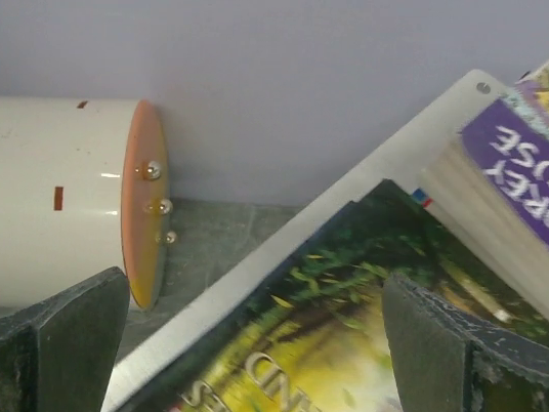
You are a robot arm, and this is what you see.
Is the separation between the white cylinder located at (x=33, y=212) and the camera under 0.7 metres? Yes
Camera distance of the point at (x=255, y=190) (m)? Digits only. 0.677
So how far away from us is the point at (x=38, y=378) in this picture (m)? Digits only. 0.089
The point at (x=189, y=227) or the point at (x=13, y=227): which one is nearer the camera? point at (x=13, y=227)
What's the distance from my viewpoint to the point at (x=273, y=179) (m)? Digits only. 0.655
